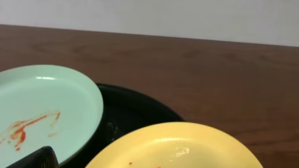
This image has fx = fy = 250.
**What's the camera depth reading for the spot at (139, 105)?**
36.8 cm

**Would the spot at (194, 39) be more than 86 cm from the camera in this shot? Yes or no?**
no

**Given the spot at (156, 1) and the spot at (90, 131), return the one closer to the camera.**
the spot at (90, 131)

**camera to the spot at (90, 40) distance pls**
58.6 cm

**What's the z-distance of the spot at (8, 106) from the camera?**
35.1 cm

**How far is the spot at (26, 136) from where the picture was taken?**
31.7 cm

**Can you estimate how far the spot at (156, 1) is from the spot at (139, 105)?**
29.9 cm

